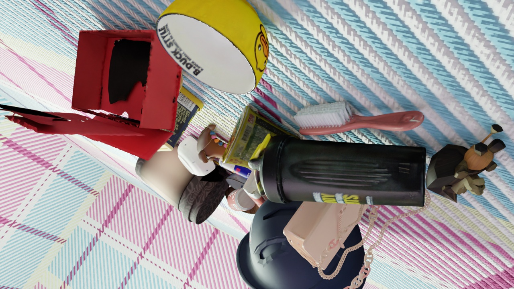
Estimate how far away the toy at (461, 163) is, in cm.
38.0
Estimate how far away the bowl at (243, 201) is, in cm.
101.3
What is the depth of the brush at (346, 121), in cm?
43.2
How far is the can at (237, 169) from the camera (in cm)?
87.7
